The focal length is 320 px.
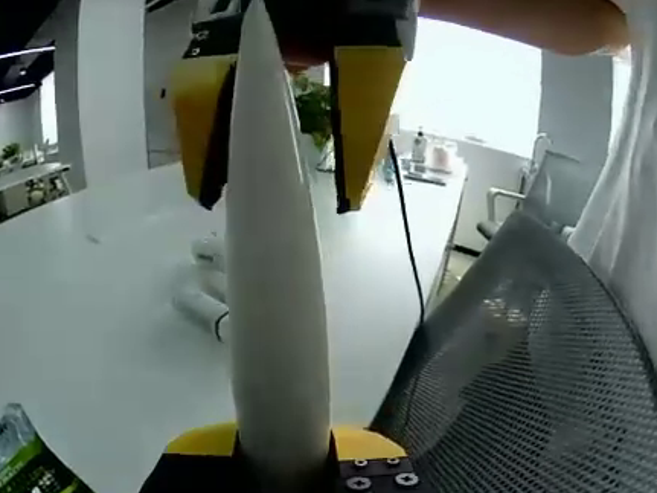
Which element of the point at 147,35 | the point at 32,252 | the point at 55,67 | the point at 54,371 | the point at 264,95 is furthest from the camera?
the point at 147,35

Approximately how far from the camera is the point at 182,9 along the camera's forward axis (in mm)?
2552

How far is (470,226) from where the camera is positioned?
227.1cm

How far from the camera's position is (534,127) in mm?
1953

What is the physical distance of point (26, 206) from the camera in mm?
2913

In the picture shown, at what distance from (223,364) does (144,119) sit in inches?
117.34

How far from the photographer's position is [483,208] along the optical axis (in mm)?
2181

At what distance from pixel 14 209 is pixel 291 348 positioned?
4939 millimetres

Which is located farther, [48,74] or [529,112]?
[48,74]

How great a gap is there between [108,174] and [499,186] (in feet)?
10.246

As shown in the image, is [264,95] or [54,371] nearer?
[264,95]

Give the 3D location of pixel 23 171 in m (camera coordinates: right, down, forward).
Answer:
(-2.671, -0.777, 1.858)

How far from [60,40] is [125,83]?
881 mm

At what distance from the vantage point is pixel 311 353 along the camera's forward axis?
2.71 inches

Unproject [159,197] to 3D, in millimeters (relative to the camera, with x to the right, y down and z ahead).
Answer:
(-449, -140, 775)

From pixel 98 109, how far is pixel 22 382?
2.730 meters

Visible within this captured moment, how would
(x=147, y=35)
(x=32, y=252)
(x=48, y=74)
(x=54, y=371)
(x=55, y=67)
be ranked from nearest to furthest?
(x=54, y=371), (x=32, y=252), (x=55, y=67), (x=147, y=35), (x=48, y=74)

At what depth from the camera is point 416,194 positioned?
91.5 centimetres

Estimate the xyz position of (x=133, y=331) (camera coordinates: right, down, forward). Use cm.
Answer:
(-21.5, 9.3, 30.0)

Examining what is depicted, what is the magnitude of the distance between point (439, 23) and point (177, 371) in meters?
2.696

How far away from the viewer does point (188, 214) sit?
0.659 meters

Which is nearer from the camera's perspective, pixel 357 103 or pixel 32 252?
pixel 357 103

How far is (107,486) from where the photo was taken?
13.9cm
